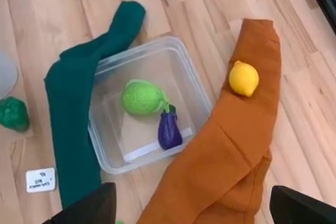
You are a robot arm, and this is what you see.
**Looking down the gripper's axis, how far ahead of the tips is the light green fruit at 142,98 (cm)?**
about 33.1 centimeters

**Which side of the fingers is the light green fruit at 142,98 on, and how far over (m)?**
0.042 meters left

